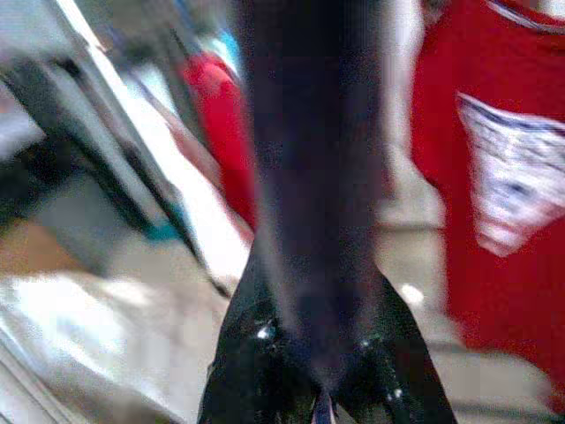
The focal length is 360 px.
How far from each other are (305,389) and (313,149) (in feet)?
0.139

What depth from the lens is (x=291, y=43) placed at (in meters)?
0.059

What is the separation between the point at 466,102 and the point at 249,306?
521mm

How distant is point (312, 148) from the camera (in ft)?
0.216

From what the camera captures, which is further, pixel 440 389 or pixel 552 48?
pixel 552 48

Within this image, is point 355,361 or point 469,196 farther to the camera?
point 469,196

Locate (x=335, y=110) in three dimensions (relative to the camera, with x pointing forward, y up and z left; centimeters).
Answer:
(6.3, 1.7, -0.9)

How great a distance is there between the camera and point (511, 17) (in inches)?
15.55

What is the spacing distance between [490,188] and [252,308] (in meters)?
0.531

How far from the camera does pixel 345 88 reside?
0.062 metres

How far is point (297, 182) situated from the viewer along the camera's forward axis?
6.8 centimetres

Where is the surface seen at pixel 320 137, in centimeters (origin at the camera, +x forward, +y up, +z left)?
(6.5, 1.3, -0.7)

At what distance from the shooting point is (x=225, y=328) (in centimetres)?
6.4

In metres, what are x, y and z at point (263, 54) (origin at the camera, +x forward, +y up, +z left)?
(0.060, 0.026, 0.003)

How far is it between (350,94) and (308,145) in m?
0.011

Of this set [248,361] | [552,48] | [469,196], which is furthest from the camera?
[469,196]

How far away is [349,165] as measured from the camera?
6.8cm

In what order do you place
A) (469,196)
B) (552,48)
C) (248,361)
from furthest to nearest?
(469,196) → (552,48) → (248,361)

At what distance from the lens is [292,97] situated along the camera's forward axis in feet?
0.205

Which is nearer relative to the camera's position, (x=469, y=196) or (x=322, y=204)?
(x=322, y=204)

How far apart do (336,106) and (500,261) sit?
57.3 centimetres

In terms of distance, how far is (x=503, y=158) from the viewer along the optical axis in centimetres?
47.0

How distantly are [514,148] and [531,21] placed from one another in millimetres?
146
